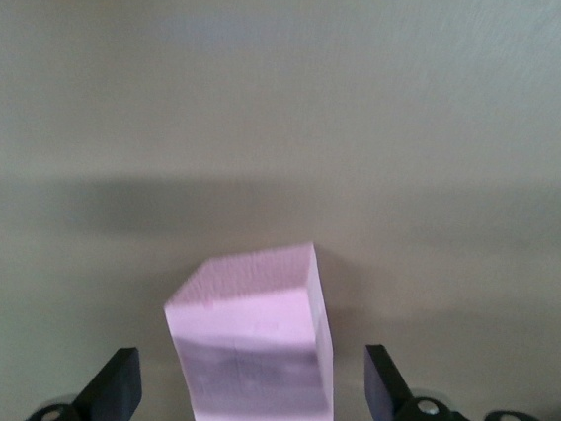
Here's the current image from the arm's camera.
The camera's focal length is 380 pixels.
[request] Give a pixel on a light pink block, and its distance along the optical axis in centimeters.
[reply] 252,354, 13.9 cm
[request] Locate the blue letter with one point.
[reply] I don't see the blue letter anywhere in the frame.
